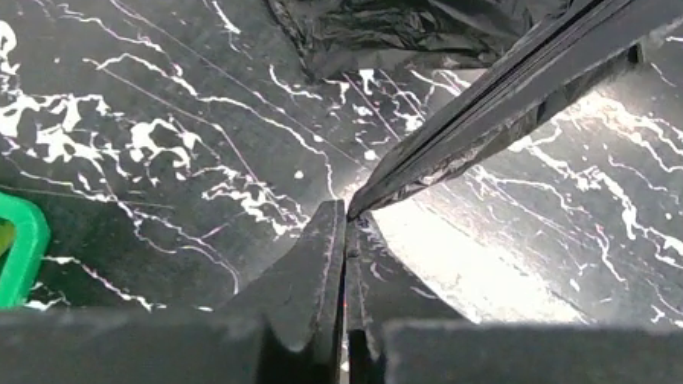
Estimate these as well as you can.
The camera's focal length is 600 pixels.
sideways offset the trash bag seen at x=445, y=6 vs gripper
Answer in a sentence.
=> It comes to 2.6 inches to the right.
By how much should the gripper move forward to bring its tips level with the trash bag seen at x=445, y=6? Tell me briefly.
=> 10.3 inches forward.
